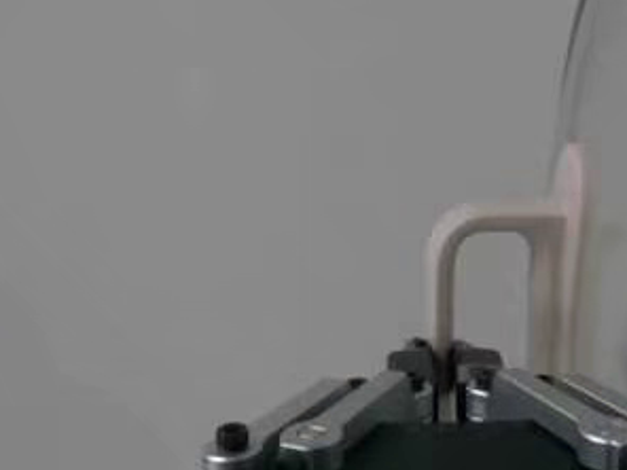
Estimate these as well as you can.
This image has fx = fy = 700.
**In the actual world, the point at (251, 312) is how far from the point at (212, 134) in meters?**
0.16 m

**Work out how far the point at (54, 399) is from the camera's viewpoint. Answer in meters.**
0.69 m

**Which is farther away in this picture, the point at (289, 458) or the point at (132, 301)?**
The point at (132, 301)

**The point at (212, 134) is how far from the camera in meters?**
0.58 m

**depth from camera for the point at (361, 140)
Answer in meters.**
0.56 m

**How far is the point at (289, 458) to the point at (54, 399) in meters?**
0.59 m

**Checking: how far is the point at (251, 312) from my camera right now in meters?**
0.63 m

